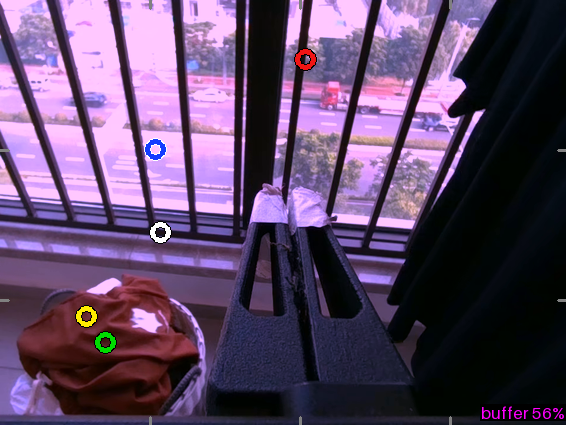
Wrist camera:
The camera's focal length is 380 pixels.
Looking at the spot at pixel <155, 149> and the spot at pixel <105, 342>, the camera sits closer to the spot at pixel <105, 342>.
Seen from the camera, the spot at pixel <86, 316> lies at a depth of 749 millimeters.
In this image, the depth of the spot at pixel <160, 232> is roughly 1130 millimeters.
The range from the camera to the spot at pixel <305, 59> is 799 millimeters.
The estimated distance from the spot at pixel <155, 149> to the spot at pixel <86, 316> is 451 millimeters.
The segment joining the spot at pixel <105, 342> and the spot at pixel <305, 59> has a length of 694 millimeters.
